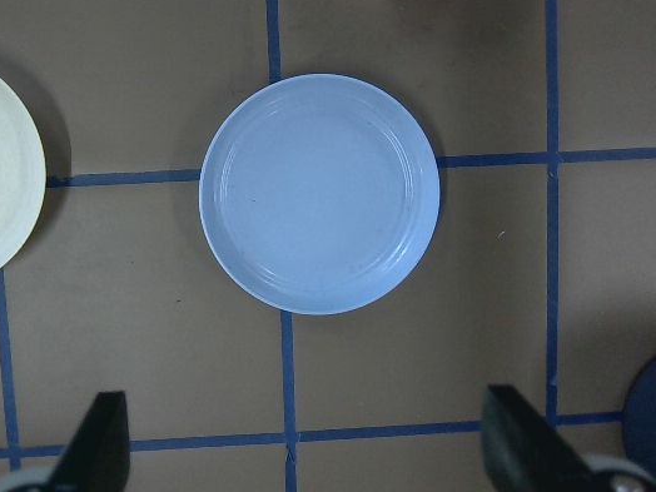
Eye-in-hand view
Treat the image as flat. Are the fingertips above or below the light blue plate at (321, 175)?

In the image, the fingertips are below the light blue plate at (321, 175).

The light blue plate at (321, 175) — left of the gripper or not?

No.

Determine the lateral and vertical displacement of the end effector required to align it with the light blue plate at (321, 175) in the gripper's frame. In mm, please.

It's 41 mm right and 33 mm up.

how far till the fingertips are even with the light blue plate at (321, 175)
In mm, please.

It's 345 mm.

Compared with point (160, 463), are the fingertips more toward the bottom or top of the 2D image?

The fingertips are closer to the top edge than point (160, 463).

